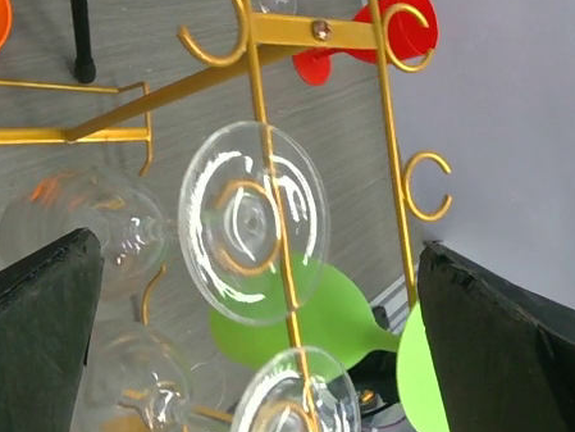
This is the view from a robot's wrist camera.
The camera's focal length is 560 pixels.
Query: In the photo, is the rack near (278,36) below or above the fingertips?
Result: above
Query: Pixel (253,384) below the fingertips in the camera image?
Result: yes
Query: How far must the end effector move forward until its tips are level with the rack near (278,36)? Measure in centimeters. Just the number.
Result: 10.1
